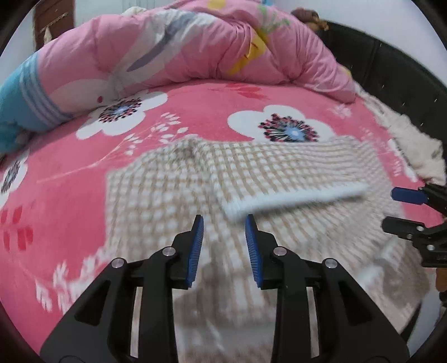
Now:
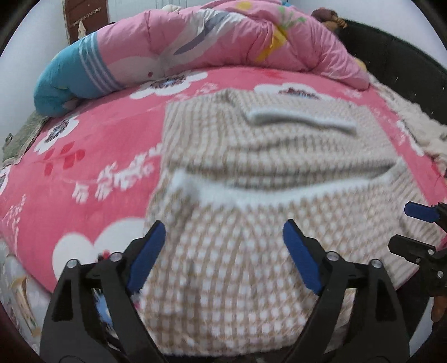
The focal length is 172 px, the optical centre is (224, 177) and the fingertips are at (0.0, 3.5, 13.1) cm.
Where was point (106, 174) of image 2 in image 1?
[60, 280]
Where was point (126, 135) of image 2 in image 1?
[68, 215]
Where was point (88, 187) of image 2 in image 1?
[48, 293]
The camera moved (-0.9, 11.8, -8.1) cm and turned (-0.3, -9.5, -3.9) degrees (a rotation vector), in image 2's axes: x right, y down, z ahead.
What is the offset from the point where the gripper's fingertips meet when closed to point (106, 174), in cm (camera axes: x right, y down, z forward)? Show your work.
Same point in image 1: (60, 280)
Lens distortion: too large to triangulate
Depth by eye ≈ 22.0 cm
Right of the camera ≈ -18.2 cm
Down from the camera ≈ -0.5 cm
From the fingertips = (right, down, depth) - fingertips = (-18.2, -0.5, 22.0) - (0.0, 3.5, 13.1) = (-18.2, -4.0, 8.9) cm
Would closing now pinch that exact spot? no
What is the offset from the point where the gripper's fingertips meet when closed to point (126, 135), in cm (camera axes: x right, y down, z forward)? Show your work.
Same point in image 1: (68, 215)
Lens distortion: too large to triangulate
Depth by eye ≈ 28.0 cm
Right of the camera ≈ -18.7 cm
Down from the camera ≈ -8.1 cm
From the fingertips = (right, down, depth) - fingertips = (-18.7, -8.1, 28.0) - (0.0, 3.5, 13.1) = (-18.7, -11.6, 14.9) cm
Would closing now pinch that exact spot? no
